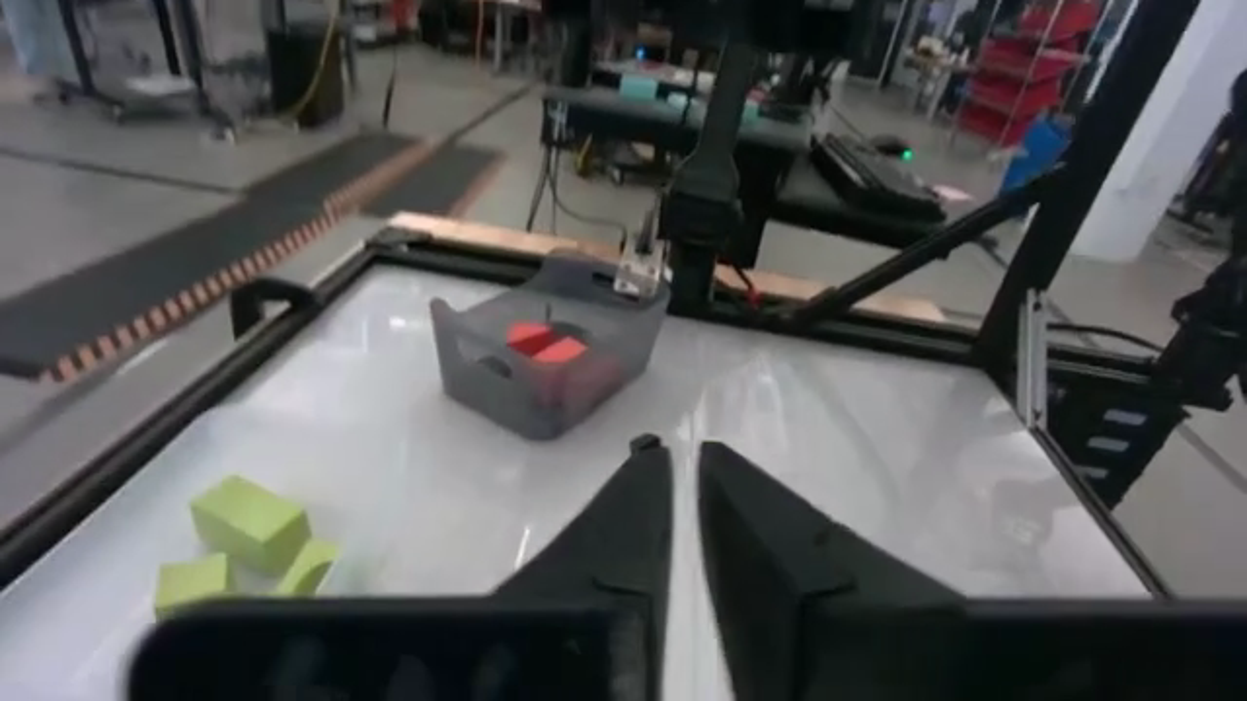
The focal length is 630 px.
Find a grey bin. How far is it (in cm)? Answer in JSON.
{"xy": [534, 396], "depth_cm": 48.3}
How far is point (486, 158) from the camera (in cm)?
385.8
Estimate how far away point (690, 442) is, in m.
0.529
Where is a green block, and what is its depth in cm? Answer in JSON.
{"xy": [197, 581], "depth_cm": 32.5}
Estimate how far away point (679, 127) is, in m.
1.022
